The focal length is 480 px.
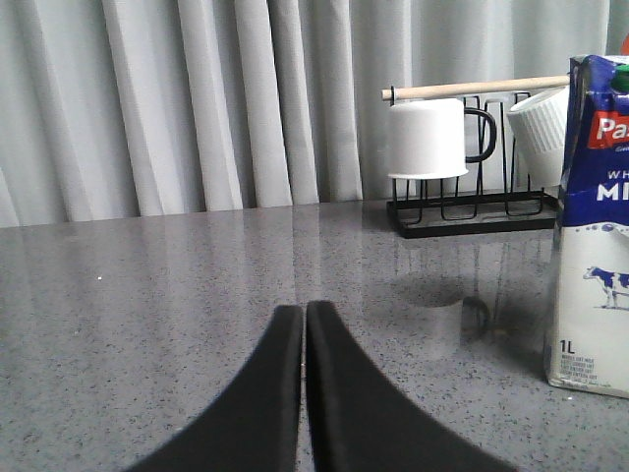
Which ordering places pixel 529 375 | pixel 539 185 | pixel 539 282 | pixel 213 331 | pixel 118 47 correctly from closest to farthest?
pixel 529 375 → pixel 213 331 → pixel 539 282 → pixel 539 185 → pixel 118 47

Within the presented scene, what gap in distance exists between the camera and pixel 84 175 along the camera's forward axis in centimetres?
75.1

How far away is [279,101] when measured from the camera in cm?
75.0

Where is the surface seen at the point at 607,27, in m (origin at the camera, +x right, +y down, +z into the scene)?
(0.445, -0.285, 0.739)

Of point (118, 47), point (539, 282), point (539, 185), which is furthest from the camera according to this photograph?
point (118, 47)

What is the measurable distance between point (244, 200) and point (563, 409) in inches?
23.27

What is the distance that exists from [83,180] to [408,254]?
0.517 meters

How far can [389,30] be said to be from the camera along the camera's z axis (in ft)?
2.414

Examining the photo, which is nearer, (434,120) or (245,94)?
(434,120)

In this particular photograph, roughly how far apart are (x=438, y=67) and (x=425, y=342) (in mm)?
533

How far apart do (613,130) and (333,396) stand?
24.9 centimetres

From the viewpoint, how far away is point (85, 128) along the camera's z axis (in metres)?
0.746

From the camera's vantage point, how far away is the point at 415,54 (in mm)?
760

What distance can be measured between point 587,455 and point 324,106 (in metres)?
0.613

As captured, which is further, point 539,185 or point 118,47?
point 118,47

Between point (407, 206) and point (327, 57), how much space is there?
262 millimetres

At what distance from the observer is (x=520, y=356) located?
0.342 meters

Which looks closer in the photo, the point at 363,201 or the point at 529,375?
the point at 529,375

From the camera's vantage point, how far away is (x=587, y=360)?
0.293 metres

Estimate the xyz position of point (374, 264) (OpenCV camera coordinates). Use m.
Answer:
(0.065, 0.054, 0.522)

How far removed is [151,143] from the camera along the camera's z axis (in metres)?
0.744

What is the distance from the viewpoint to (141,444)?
283mm

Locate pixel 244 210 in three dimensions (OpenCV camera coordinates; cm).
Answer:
(-11.2, -0.5, 76.0)
